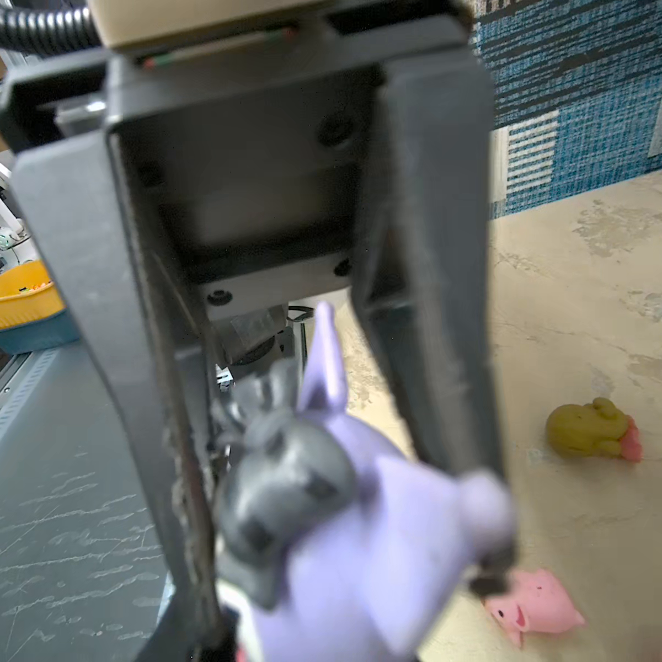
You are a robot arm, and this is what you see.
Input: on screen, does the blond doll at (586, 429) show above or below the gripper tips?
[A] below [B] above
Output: [B]
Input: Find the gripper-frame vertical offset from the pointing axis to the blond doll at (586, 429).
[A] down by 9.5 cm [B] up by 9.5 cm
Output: [A]
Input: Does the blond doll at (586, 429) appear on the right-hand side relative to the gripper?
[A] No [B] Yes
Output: [B]
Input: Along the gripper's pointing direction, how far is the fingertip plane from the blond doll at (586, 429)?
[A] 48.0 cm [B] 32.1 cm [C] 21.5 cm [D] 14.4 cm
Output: [D]
